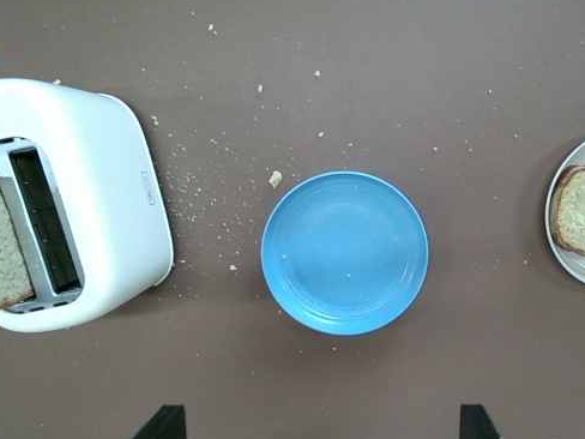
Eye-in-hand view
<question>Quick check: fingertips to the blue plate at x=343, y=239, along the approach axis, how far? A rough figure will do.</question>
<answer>40 centimeters</answer>
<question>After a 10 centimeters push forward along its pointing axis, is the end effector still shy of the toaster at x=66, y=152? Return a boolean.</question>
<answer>true</answer>
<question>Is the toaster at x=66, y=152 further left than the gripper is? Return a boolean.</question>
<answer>true</answer>
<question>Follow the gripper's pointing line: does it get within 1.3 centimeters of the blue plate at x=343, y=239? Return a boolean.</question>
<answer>false</answer>
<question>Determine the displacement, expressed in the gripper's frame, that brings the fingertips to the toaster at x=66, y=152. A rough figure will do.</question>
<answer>23 centimeters left, then 12 centimeters up, then 24 centimeters forward</answer>
